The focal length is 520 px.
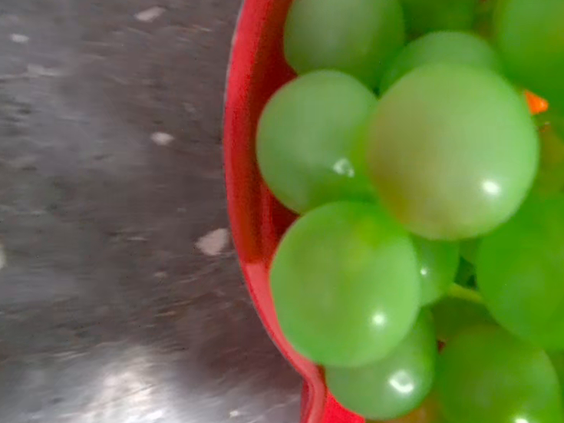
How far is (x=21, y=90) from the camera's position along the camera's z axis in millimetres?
107

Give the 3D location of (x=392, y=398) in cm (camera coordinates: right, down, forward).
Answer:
(1.9, 2.9, 8.5)

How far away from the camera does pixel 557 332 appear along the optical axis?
0.239 feet

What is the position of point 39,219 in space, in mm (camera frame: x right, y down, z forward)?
(-52, 2, 112)

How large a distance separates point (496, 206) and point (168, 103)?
0.082m

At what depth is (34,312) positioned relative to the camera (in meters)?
0.114

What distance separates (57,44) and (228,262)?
0.062 metres

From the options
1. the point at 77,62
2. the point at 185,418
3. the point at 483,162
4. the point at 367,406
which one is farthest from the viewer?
the point at 185,418

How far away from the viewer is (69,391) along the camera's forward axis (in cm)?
11.9

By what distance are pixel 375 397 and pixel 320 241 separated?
0.098 feet

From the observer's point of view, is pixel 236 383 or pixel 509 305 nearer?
pixel 509 305

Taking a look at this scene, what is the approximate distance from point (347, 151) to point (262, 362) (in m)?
0.083

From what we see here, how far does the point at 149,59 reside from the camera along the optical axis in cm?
11.8

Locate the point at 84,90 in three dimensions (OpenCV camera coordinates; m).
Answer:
(-0.043, -0.025, 0.113)

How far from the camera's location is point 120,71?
11.6 centimetres

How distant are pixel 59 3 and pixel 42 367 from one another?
74 millimetres

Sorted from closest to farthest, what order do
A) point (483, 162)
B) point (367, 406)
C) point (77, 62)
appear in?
point (483, 162) → point (367, 406) → point (77, 62)

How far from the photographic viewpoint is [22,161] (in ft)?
0.357

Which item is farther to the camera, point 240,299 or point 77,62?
point 240,299

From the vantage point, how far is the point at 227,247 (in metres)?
0.134

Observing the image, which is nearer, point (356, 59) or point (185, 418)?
point (356, 59)

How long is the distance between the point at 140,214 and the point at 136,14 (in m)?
0.042

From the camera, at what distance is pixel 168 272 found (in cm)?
12.7
